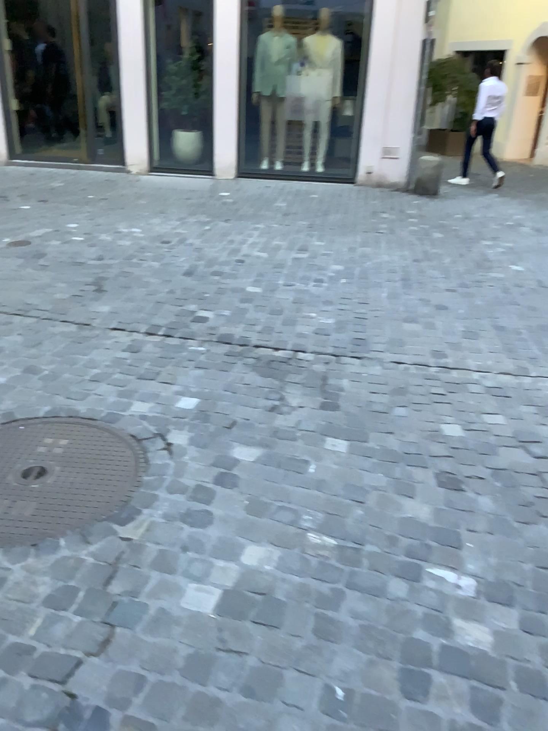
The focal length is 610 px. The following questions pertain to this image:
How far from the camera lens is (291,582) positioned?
1.73m

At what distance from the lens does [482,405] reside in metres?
2.77

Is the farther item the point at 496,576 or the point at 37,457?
the point at 37,457

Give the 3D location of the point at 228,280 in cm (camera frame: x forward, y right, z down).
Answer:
(422, -31, -54)

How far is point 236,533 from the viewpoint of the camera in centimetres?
190

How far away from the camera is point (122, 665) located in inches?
56.7

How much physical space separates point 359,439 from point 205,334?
126 cm

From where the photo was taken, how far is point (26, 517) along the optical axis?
191cm

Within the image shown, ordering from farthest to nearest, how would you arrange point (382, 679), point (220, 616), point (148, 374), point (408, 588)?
point (148, 374)
point (408, 588)
point (220, 616)
point (382, 679)

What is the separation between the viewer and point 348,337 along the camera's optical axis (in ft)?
11.3

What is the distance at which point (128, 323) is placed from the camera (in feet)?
11.4

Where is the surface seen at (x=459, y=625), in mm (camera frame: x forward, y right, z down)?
(1609, 493, 707)

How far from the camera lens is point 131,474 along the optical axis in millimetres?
2158

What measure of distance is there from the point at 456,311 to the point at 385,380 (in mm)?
1200

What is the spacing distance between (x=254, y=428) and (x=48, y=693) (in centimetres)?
129

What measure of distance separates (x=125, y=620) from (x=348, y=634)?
0.57 m

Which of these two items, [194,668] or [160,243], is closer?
[194,668]

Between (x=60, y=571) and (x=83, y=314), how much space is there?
2114 millimetres

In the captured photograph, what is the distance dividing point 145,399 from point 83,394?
0.28 meters

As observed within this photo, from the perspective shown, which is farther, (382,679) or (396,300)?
(396,300)

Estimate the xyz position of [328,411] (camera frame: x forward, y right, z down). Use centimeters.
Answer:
(265, 24, 23)

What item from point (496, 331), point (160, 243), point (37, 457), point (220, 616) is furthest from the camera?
point (160, 243)

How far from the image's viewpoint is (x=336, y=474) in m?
2.22
